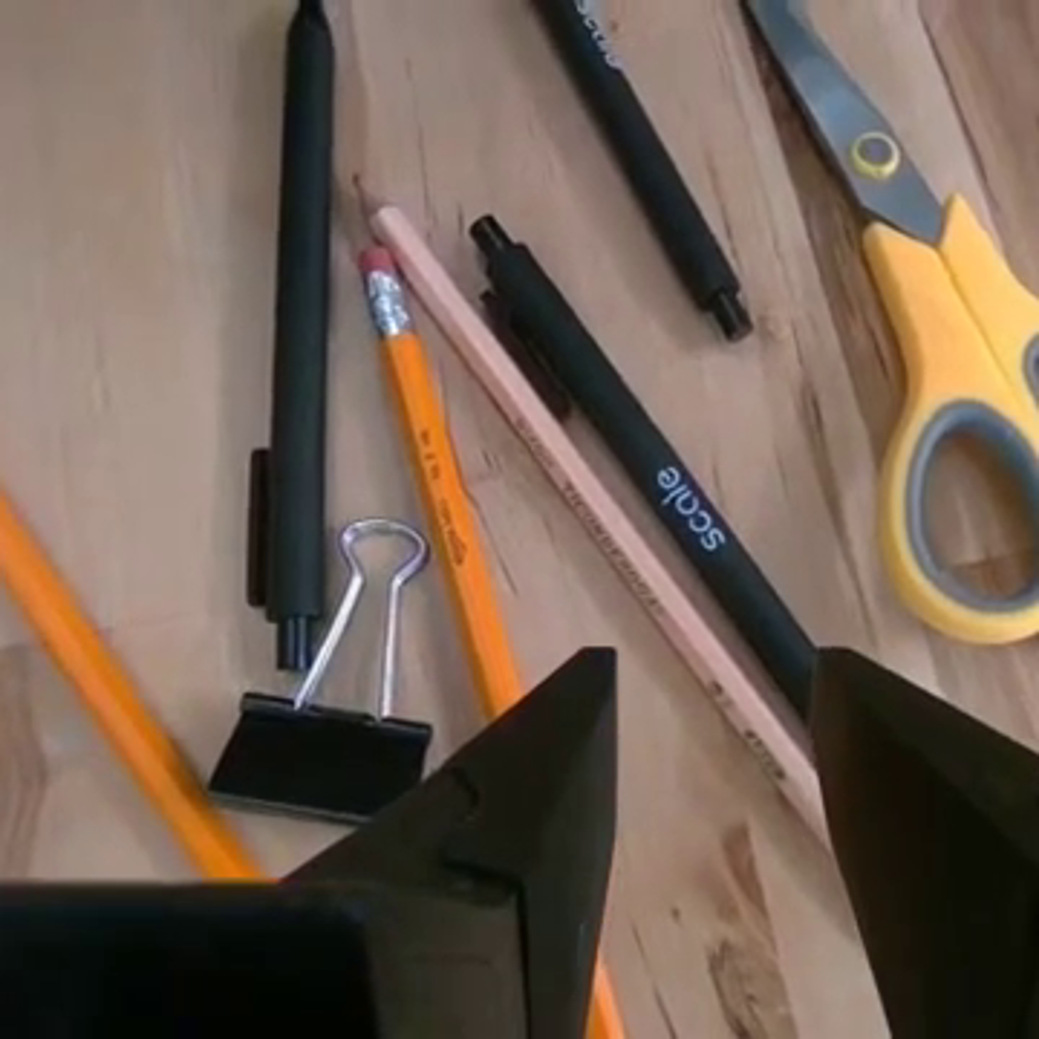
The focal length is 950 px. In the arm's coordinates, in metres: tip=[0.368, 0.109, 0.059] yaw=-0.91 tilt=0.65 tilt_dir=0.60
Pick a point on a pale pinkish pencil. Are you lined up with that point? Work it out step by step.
Pale pinkish pencil: pixel (665, 601)
Going straight down, the gripper lands at: (681, 726)
Offset right in the picture ≈ -0.003 m
Offset up in the picture ≈ 0.022 m
Picture right, in the arm's axes = (cos(yaw), sin(yaw)) = (cos(-0.91), sin(-0.91)) = (0.614, -0.790)
Picture up, in the arm's axes = (-sin(yaw), cos(yaw)) = (0.790, 0.614)
Move = offset right × picture right + offset up × picture up = -0.003 × (0.614, -0.790) + 0.022 × (0.790, 0.614) = (0.016, 0.016) m
Target = tip + move = (0.368, 0.109) + (0.016, 0.016) = (0.384, 0.125) m
Distance to move = √(0.016² + 0.016²) = 0.023 m
Lined up (within 0.02 m)? 0.023 ≥ 0.02, so no
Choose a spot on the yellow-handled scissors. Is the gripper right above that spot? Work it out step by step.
Yellow-handled scissors: pixel (985, 336)
Going straight down, the gripper lands at: (681, 726)
Offset right in the picture ≈ 0.060 m
Offset up in the picture ≈ 0.076 m
Picture right, in the arm's axes = (cos(yaw), sin(yaw)) = (cos(-0.91), sin(-0.91)) = (0.614, -0.790)
Picture up, in the arm's axes = (-sin(yaw), cos(yaw)) = (0.790, 0.614)
Move = offset right × picture right + offset up × picture up = 0.060 × (0.614, -0.790) + 0.076 × (0.790, 0.614) = (0.097, -0.001) m
Target = tip + move = (0.368, 0.109) + (0.097, -0.001) = (0.465, 0.108) m
Distance to move = √(0.097² + (-0.001)²) = 0.097 m
Lined up (within 0.02 m)? 0.097 ≥ 0.02, so no
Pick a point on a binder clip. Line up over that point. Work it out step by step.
Binder clip: pixel (318, 760)
Going straight down, the gripper lands at: (681, 726)
Offset right in the picture ≈ -0.063 m
Offset up in the picture ≈ -0.007 m
Picture right, in the arm's axes = (cos(yaw), sin(yaw)) = (cos(-0.91), sin(-0.91)) = (0.614, -0.790)
Picture up, in the arm's axes = (-sin(yaw), cos(yaw)) = (0.790, 0.614)
Move = offset right × picture right + offset up × picture up = -0.063 × (0.614, -0.790) + (-0.007) × (0.790, 0.614) = (-0.044, 0.045) m
Target = tip + move = (0.368, 0.109) + (-0.044, 0.045) = (0.324, 0.154) m
Distance to move = √((-0.044)² + 0.045²) = 0.063 m
Already lined up (within 0.02 m)? 0.063 ≥ 0.02, so no
